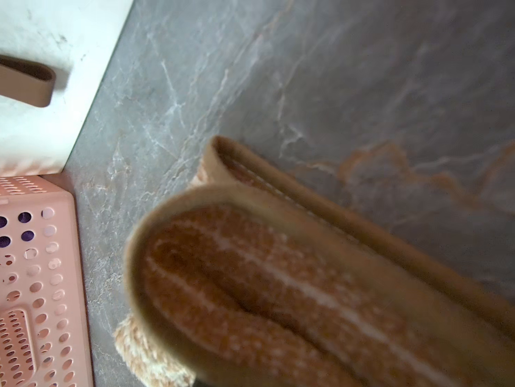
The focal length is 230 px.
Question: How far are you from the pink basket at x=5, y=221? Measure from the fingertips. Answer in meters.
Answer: Approximately 0.195 meters

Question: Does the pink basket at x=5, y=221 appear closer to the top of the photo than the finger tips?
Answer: Yes

